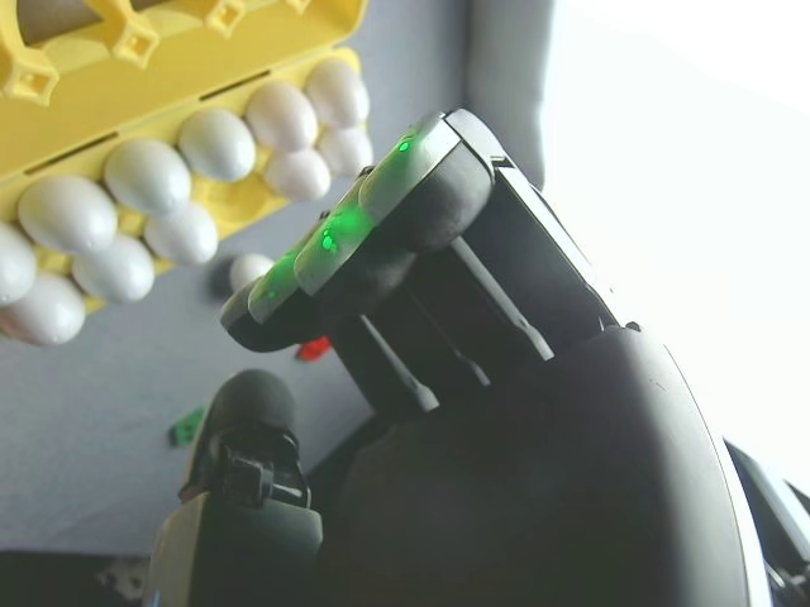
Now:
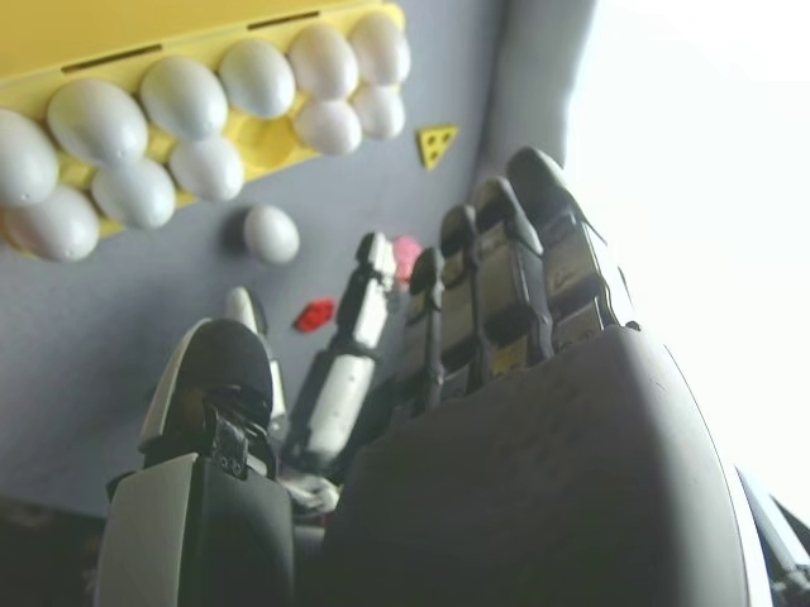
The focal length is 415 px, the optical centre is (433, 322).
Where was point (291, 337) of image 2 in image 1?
[296, 366]
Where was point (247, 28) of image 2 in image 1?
[199, 100]
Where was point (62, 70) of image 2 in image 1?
[25, 173]
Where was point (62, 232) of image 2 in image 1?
[48, 320]
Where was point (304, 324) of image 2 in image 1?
[306, 353]
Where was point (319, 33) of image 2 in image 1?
[273, 90]
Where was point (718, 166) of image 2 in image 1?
[698, 160]
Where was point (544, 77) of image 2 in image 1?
[513, 90]
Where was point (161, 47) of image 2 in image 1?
[117, 134]
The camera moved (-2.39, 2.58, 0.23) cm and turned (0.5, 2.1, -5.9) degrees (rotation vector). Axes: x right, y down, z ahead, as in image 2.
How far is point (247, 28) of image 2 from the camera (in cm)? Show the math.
Match in image 1: (199, 100)
Lens distortion: small
With the camera's turn undone = (199, 100) rotated by (-0.5, -2.1, 5.9) degrees = (204, 76)
Disparity in y = 76 - 28 = 48 px
Pixels from centre = 76 - 322 = -246 px
Depth = (focal length × move down - pixels from centre × move ahead) / disparity = (415 × 2.58 - (-246) × 0.23) / 48 = (1070.7 - (-56.58)) / 48 = 1127.28 / 48 = 23.5 cm
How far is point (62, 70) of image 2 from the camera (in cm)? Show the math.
Match in image 1: (25, 173)
Lens distortion: too large to triangulate
Estimated depth ≈ 18.9 cm
